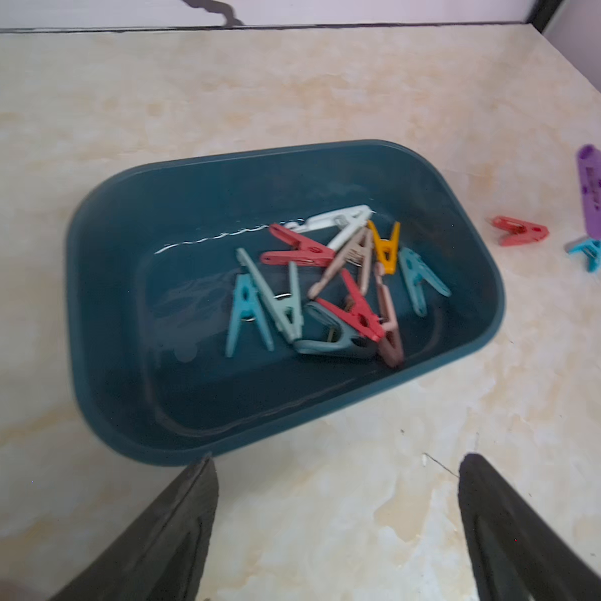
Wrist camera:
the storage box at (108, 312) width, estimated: 16 centimeters
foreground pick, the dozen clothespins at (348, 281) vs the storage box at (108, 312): the storage box
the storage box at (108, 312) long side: 25 centimeters
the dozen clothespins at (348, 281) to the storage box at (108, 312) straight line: 15 centimeters
